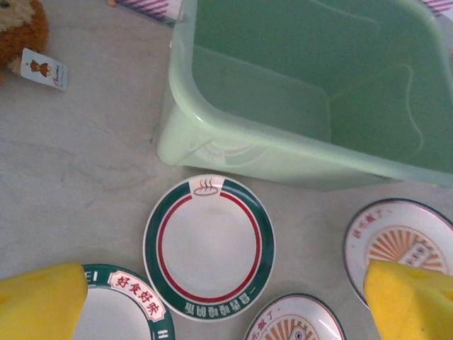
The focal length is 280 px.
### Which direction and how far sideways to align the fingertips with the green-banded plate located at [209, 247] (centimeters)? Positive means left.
1.7

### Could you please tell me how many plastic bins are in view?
There is one plastic bin in view.

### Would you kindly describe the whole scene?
A pale green plastic bin sits on a grey surface, with several round white dishes decorated with patterns and Chinese characters in front of it. Part of a brown fuzzy item with a white tag is visible at the upper left, and striped items peek in at the top. The yellow fingers of the gripper appear at the lower left and lower right.

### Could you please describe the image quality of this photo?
Slightly soft and grainy

